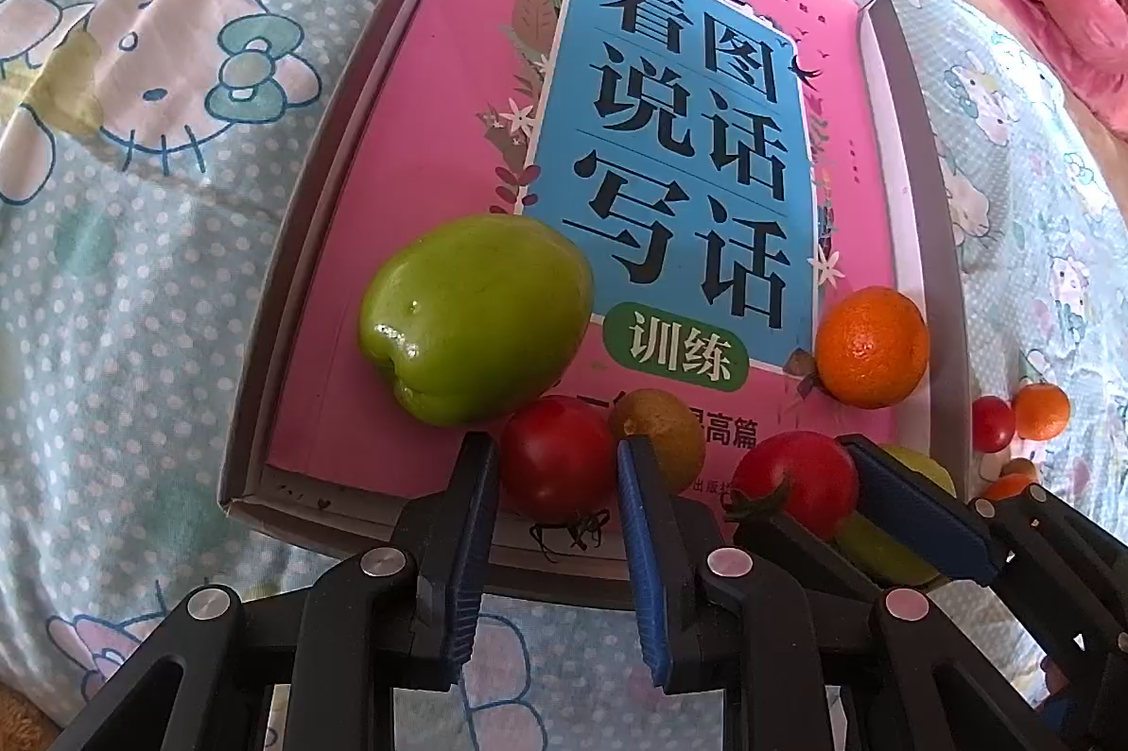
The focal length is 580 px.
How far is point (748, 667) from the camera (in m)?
0.058
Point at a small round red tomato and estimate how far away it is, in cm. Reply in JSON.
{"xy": [992, 432], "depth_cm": 21.9}
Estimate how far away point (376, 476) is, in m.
0.125
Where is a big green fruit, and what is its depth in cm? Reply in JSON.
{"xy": [472, 321], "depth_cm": 10.9}
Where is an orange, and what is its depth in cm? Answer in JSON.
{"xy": [871, 338], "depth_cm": 16.4}
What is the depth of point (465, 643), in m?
0.073
